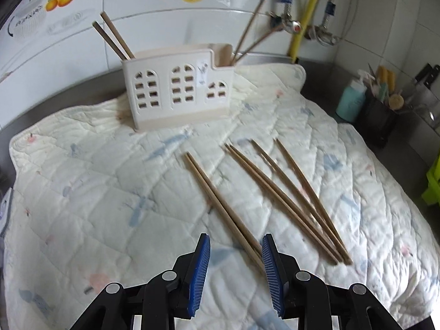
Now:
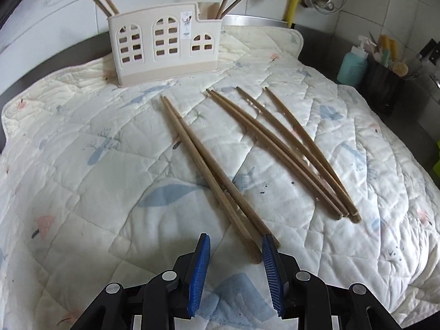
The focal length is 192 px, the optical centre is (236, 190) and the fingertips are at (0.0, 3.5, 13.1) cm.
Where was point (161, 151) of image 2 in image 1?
[197, 216]
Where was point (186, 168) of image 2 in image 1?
[223, 233]
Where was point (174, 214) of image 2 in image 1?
[221, 273]
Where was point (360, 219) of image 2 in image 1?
[351, 263]
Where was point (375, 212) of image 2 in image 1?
[364, 255]
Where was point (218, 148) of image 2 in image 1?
[246, 214]
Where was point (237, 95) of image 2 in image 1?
[252, 150]
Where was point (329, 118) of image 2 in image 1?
[331, 168]
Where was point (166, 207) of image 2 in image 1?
[213, 268]
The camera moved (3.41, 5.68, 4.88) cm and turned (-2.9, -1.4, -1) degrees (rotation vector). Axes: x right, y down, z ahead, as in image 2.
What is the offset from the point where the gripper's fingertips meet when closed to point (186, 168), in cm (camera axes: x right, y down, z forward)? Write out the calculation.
Match in image 1: (223, 233)
Lens distortion: small
Corrected for the turn = (223, 233) rotated by (2.9, 1.4, 1) degrees = (227, 223)
Shift in y = 223 − 168 = 55 px
Pixels from centre = 223 − 190 = 33 px
Depth = (focal length × move down − pixels from centre × move ahead) ÷ shift = (192 × 5.68 − 33 × 4.88) ÷ 55 = (1090.56 − 161.04) ÷ 55 = 929.52 ÷ 55 = 16.9 cm
Right of the camera = (x − centre x) × depth ÷ focal length = (186 − 236) × 16.9 ÷ 192 = -4.4 cm
Down from the camera = (y − centre y) × depth ÷ focal length = (168 − 190) × 16.9 ÷ 192 = -1.9 cm
Offset = (right, down, depth) − fingertips = (-4.4, -1.9, 16.9) − (0.0, 3.5, 13.1) = (-4.4, -5.4, 3.8) cm
Between the fingers? no
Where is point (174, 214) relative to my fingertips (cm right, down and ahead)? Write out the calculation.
Match in image 1: (221, 273)
Lens distortion: small
Corrected for the turn = (221, 273) rotated by (2.9, 1.4, 1) degrees = (225, 261)
Shift in x = 225 − 174 = 51 px
Pixels from centre = 225 − 236 = -11 px
Depth = (focal length × move right − pixels from centre × move ahead) ÷ shift = (192 × 3.41 − (-11) × 4.88) ÷ 51 = (654.72 − (-53.68)) ÷ 51 = 708.4 ÷ 51 = 13.9 cm
Right of the camera = (x − centre x) × depth ÷ focal length = (174 − 236) × 13.9 ÷ 192 = -4.5 cm
Down from the camera = (y − centre y) × depth ÷ focal length = (214 − 190) × 13.9 ÷ 192 = 1.7 cm
Offset = (right, down, depth) − fingertips = (-4.5, 1.7, 13.9) − (0.0, 3.5, 13.1) = (-4.5, -1.8, 0.8) cm
Between the fingers? maybe
